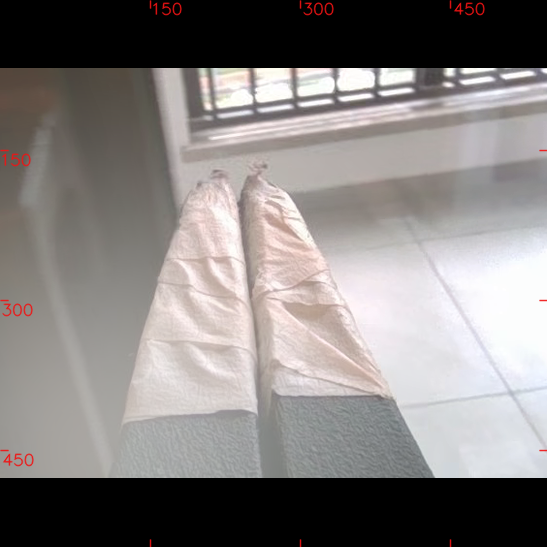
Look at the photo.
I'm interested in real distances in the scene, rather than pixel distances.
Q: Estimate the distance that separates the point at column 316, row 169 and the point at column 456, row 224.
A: The 3D distance between the point at column 316, row 169 and the point at column 456, row 224 comes to 0.45 meters.
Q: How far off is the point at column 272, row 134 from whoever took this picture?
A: The camera's distance to the point at column 272, row 134 comes out to 1.95 meters.
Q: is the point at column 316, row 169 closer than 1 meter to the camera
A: No
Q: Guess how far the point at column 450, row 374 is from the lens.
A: From the viewpoint of this photo, the point at column 450, row 374 is 1.55 meters away.
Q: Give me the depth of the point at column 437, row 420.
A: The z-distance from the camera to the point at column 437, row 420 is 1.45 meters.
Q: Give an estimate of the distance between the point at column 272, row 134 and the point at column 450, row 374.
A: Between the point at column 272, row 134 and the point at column 450, row 374, the distance is 0.88 meters.
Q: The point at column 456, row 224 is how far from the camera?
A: The point at column 456, row 224 sits 1.99 meters from the camera.
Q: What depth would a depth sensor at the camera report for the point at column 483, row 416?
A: From the viewpoint of this photo, the point at column 483, row 416 is 1.45 meters away.
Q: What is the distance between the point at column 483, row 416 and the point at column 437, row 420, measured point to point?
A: The estimated distance from the point at column 437, row 420 to the point at column 483, row 416 is 0.10 meters.
